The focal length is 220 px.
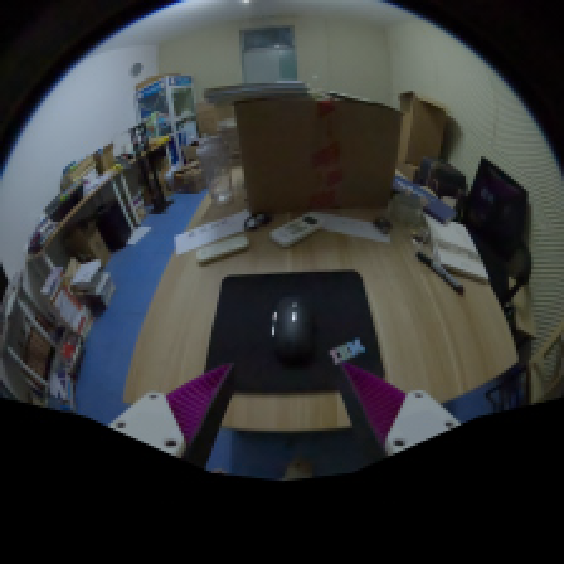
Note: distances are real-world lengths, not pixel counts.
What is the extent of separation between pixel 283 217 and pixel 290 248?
126mm

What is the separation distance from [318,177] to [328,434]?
0.942m

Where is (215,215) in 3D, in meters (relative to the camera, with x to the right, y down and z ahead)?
(-0.194, -0.192, 0.599)

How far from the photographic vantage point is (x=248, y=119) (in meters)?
0.374

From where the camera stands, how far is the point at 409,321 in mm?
332

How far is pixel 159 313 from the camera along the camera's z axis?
1.221ft

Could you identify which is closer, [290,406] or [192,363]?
[290,406]

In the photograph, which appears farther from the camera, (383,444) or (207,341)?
(207,341)

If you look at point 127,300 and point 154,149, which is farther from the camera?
point 154,149

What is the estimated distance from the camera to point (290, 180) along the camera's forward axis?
0.498 metres

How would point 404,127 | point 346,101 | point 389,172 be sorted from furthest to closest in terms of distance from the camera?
1. point 404,127
2. point 389,172
3. point 346,101

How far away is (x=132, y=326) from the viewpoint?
3.930 feet

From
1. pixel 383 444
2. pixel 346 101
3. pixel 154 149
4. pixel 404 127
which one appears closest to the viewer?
pixel 383 444

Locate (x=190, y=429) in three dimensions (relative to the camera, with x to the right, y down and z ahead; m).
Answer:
(-0.041, 0.065, 0.074)

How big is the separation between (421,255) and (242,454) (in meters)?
0.979

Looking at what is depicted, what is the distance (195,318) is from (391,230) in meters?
0.496

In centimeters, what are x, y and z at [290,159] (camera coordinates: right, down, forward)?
(2.0, -28.3, 45.7)

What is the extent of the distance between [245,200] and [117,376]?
4.096ft

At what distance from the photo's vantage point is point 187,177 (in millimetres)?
2403

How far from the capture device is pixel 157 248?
1.750 m

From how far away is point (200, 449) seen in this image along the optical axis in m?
0.071

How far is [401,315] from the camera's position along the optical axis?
340 millimetres

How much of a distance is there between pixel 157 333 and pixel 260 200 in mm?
394
